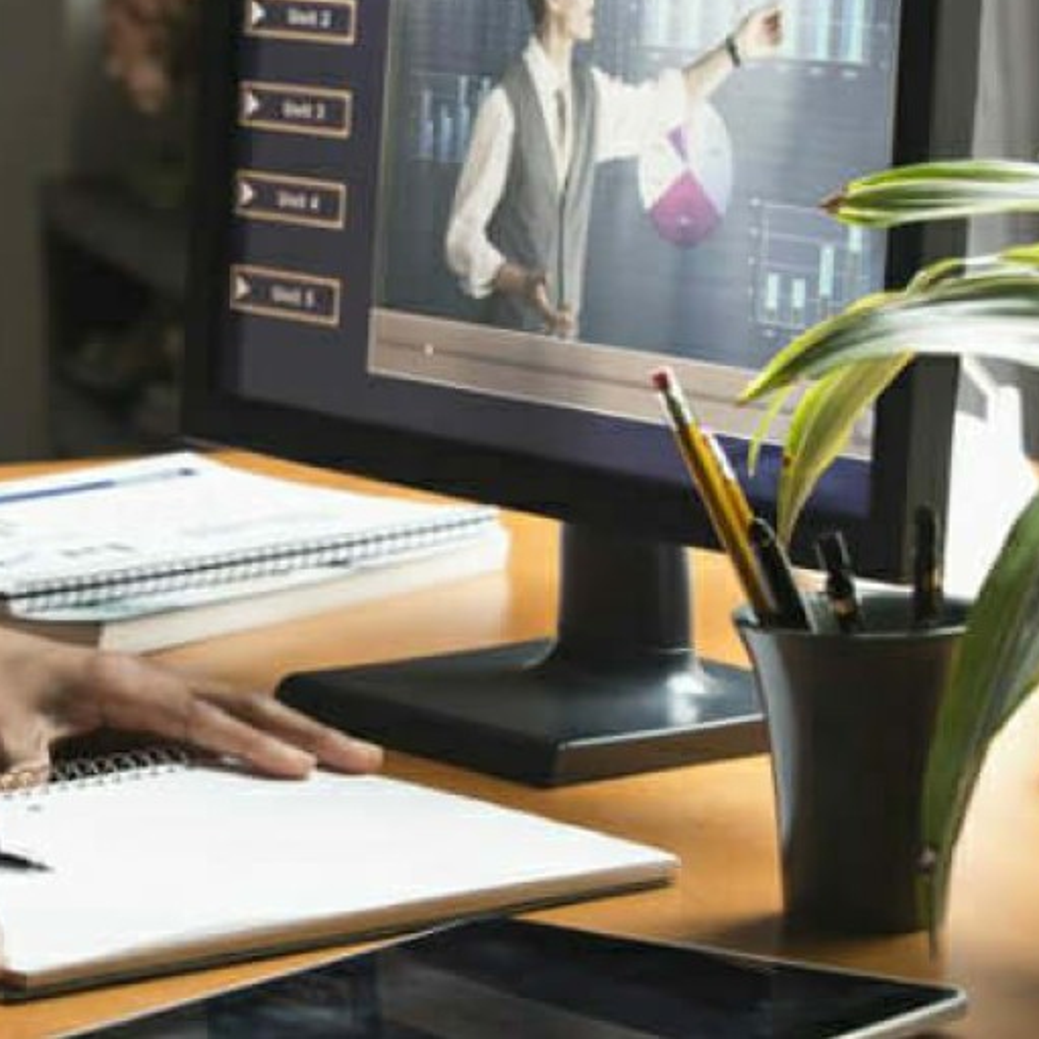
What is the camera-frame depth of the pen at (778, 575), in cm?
106.8
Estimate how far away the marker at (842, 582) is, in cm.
106.7
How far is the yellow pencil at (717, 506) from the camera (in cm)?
107.5
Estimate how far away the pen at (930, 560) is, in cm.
107.3
